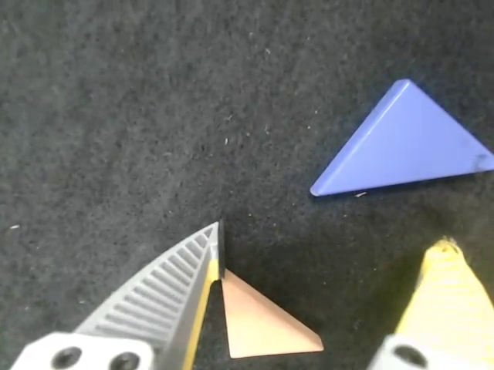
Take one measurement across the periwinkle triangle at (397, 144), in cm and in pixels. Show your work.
Actual size ≈ 3.0 cm
Endpoints: (389, 89), (403, 183)
Apparent size = √((403 − 389)² + (183 − 89)²) = 95 px
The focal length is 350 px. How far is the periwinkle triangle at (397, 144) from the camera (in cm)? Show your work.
Distance from the camera = focal length × actual size ÷ apparent size = 350 × 3.0 ÷ 95 = 11.1 cm
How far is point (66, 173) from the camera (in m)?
0.117
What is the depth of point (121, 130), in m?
0.114
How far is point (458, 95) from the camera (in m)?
0.115
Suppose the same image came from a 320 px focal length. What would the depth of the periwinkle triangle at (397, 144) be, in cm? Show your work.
Distance from the camera = focal length × actual size ÷ apparent size = 320 × 3.0 ÷ 95 = 10.1 cm
